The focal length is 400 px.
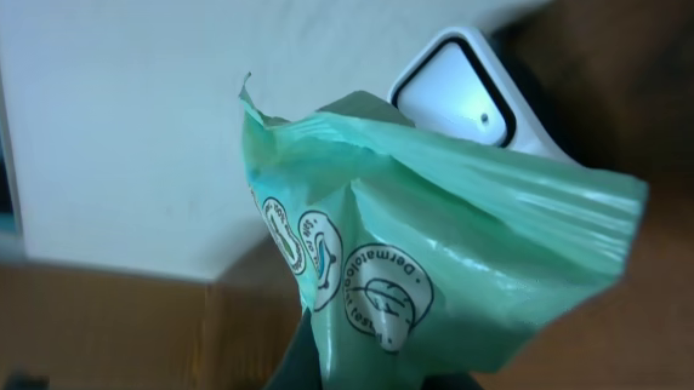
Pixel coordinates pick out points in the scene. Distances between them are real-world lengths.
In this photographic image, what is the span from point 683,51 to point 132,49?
15.63 inches

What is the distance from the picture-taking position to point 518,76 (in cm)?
24.3

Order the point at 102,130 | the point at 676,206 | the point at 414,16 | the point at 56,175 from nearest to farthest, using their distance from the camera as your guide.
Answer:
1. the point at 676,206
2. the point at 414,16
3. the point at 102,130
4. the point at 56,175

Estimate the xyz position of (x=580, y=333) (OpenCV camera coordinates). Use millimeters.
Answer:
(131, 78, 218)

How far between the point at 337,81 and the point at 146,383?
747 millimetres

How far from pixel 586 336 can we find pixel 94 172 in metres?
0.565

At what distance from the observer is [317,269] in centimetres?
7.4

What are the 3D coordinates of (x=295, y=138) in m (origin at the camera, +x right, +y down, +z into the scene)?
(-0.012, -0.013, 0.092)

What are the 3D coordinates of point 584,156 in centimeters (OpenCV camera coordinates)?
(14.8, -2.4, 24.0)

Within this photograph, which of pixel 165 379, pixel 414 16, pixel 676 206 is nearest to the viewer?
pixel 676 206

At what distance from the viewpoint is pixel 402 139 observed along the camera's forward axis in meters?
0.074

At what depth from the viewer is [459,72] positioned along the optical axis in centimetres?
23.4

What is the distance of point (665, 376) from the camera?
0.183 m

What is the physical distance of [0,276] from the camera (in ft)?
2.455

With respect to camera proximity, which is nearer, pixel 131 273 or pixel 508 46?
pixel 508 46

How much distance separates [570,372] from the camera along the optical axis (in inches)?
8.59

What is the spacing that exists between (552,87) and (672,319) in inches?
6.35

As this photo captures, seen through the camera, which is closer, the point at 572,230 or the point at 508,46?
the point at 572,230

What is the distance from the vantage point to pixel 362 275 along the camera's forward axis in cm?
7.0

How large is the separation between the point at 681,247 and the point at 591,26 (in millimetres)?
156

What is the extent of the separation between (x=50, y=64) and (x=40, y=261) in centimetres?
59.3

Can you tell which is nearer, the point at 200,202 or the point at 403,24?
the point at 403,24

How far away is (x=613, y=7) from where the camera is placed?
247 mm
